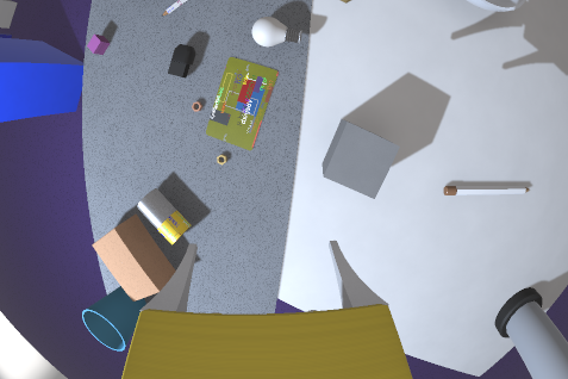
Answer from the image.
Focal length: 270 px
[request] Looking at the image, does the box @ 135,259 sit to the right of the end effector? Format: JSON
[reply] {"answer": false}
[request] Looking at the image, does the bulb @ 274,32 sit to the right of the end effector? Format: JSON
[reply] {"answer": true}
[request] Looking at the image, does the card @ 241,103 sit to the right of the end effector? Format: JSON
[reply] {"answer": false}
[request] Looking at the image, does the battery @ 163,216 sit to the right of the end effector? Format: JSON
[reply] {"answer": false}
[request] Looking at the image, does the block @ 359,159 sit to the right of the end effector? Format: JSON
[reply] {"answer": true}
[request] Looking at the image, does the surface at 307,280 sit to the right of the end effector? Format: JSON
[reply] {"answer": true}
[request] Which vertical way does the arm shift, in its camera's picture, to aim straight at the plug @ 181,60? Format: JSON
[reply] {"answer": "up"}
